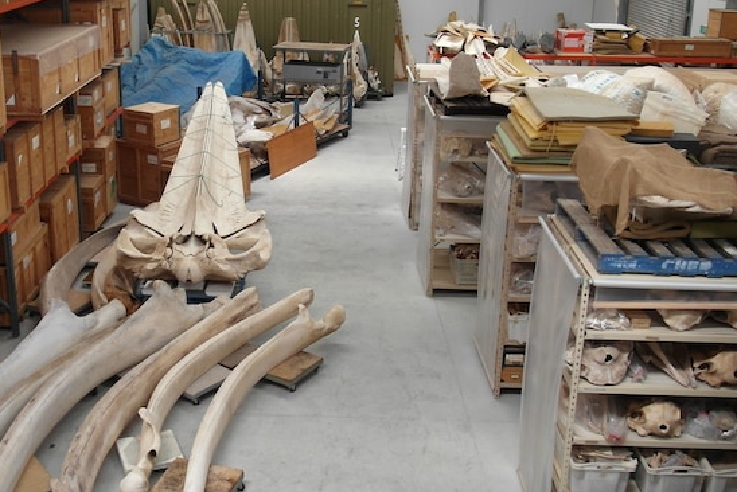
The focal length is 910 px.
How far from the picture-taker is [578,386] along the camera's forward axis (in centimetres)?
462

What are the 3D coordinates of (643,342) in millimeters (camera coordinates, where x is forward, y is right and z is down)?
(4864, 1460, 512)

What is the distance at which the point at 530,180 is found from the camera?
6.12 meters

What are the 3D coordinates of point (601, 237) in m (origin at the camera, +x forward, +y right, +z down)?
(4.70, 1.20, -0.04)

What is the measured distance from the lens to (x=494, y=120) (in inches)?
307

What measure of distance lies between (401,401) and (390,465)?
88cm

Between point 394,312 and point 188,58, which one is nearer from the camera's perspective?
point 394,312

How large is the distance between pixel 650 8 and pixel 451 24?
690 cm

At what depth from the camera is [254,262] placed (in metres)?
7.74

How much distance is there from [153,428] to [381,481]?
1.48 meters

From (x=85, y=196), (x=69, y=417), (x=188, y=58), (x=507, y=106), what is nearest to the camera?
(x=69, y=417)

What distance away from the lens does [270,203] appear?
37.2 ft

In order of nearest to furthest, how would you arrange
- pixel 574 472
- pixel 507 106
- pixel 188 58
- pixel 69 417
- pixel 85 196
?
pixel 574 472 → pixel 69 417 → pixel 507 106 → pixel 85 196 → pixel 188 58

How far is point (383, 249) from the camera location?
32.5 feet

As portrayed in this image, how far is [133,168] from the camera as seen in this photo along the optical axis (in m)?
10.9

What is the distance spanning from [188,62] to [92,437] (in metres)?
9.91

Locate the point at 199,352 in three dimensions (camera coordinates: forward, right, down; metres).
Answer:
(6.54, -1.23, 0.78)

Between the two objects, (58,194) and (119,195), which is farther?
(119,195)

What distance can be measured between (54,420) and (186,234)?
7.71 ft

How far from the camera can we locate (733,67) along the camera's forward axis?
11.5 metres

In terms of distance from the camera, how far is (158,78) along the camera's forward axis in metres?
13.9

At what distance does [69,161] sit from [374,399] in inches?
164
